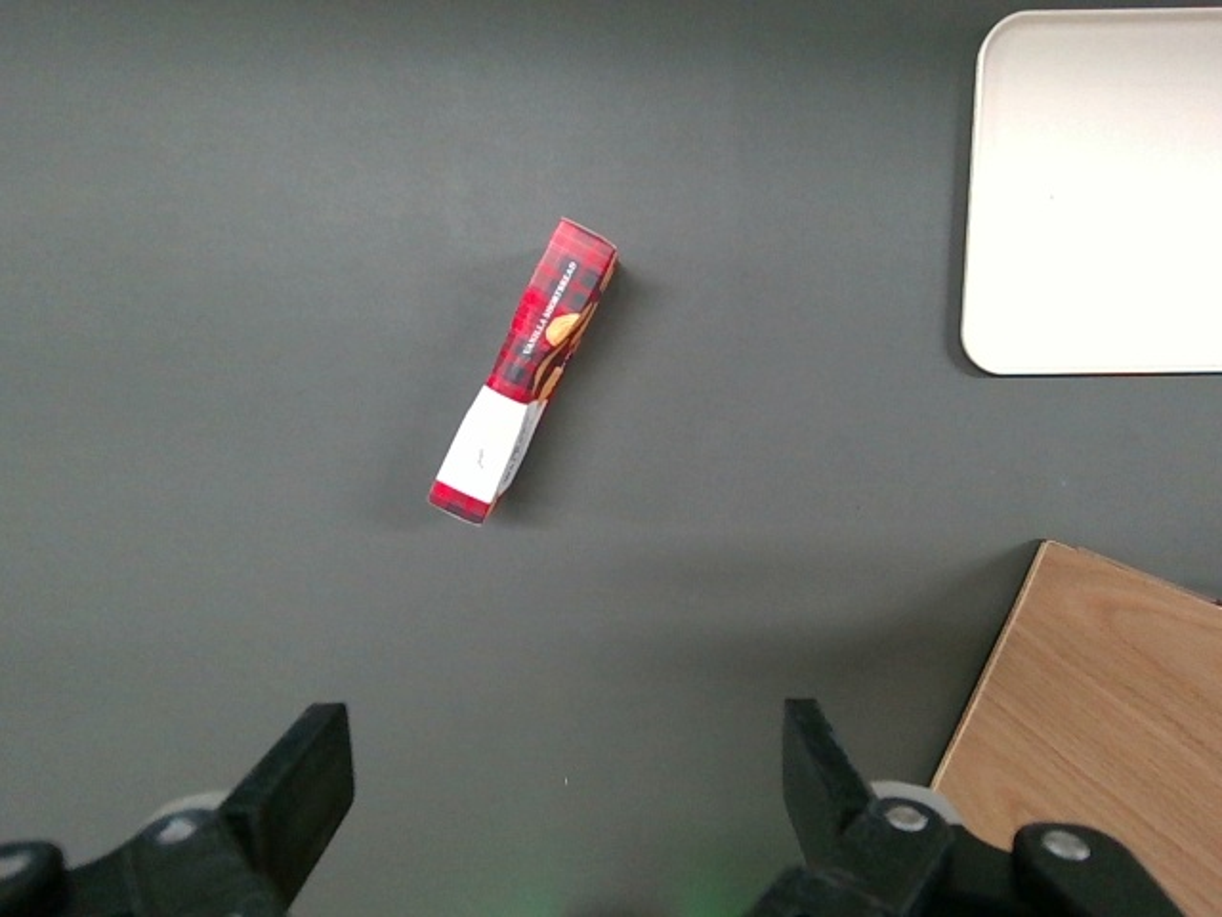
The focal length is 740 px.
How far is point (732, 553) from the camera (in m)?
0.61
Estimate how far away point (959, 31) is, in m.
0.55
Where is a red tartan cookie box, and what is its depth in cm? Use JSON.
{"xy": [575, 272], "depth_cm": 47.1}
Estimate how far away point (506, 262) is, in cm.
57.5
